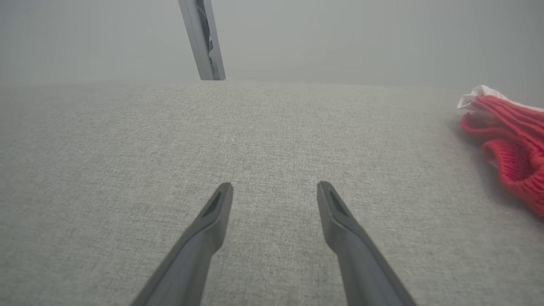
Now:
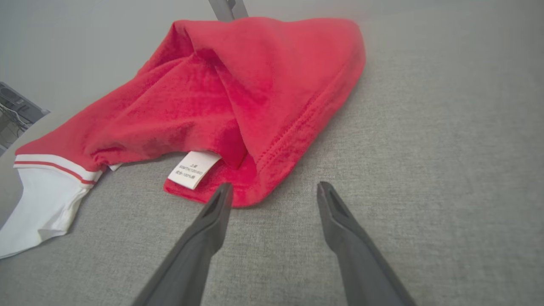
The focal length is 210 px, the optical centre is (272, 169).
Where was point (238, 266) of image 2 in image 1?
[129, 259]
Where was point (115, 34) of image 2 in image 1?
[86, 38]
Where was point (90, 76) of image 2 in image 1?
[44, 70]
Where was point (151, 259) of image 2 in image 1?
[39, 246]
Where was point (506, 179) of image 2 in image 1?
[373, 208]
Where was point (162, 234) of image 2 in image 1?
[60, 222]
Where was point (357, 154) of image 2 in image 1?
[268, 175]
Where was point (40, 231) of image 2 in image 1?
out of view
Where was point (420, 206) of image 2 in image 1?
[304, 221]
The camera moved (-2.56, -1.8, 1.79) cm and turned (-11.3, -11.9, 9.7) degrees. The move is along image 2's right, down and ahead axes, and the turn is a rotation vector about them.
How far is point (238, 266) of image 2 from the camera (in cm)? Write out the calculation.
In image 1: (129, 259)
Lens distortion: small
Corrected for the turn = (129, 259) rotated by (11.3, 11.9, -9.7) degrees = (203, 223)
Shift in y = 223 − 266 = -43 px
Pixels from centre = 223 − 169 = 54 px
Depth = (focal length × move down − pixels from centre × move ahead) ÷ shift = (210 × (-1.8) − 54 × 1.79) ÷ (-43) = (-378 − 96.66) ÷ (-43) = -474.66 ÷ (-43) = 11.0 cm
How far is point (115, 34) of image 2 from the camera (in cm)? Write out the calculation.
In image 1: (86, 38)
Lens distortion: too large to triangulate
Depth ≈ 55.5 cm
